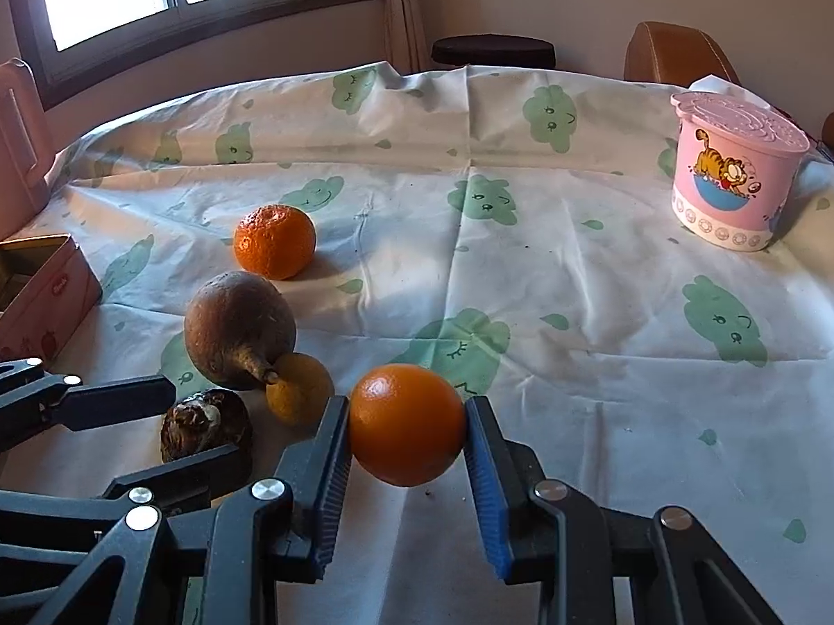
Input: If the camera swivels sideways, in which direction, right or left, is the pink cup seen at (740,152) lost before it is ever centred?
(A) left
(B) right
Output: (A)
Input: To crop the round orange seen at (405,413) out of the photo while keeping the pink cup, which edge should you trim from: bottom or top?
(A) top
(B) bottom
Output: (B)
Input: Suppose the pink cup gets packed so it sits right over the dark wrinkled fruit seen at (212,419). In the photo, does the pink cup move right or left?
(A) right
(B) left
Output: (B)
Input: Knock the round orange seen at (405,413) into the dark wrinkled fruit seen at (212,419): which way does the dark wrinkled fruit seen at (212,419) go on camera, right or left?
(A) left
(B) right
Output: (A)
Input: Scanning the photo from top to bottom, which of the pink cup or the dark wrinkled fruit seen at (212,419) would you reach first?
(A) the dark wrinkled fruit
(B) the pink cup
Output: (B)
